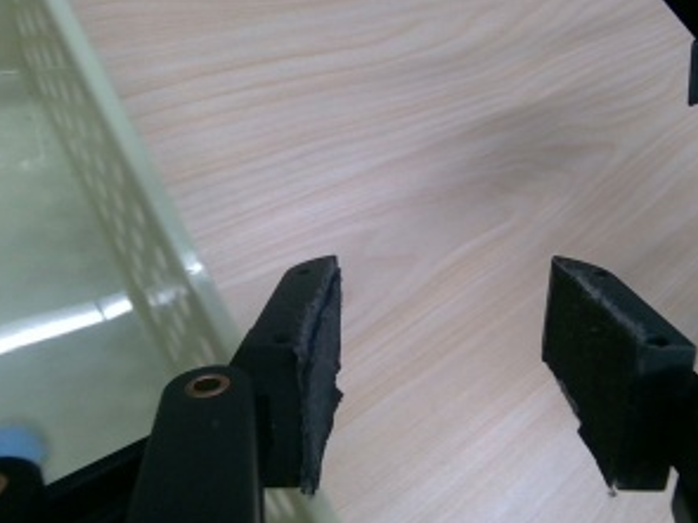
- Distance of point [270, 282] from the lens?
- 9.2 inches.
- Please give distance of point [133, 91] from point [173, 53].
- 1.3 inches.
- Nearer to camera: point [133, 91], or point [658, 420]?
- Point [658, 420].
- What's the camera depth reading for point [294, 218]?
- 9.9 inches.
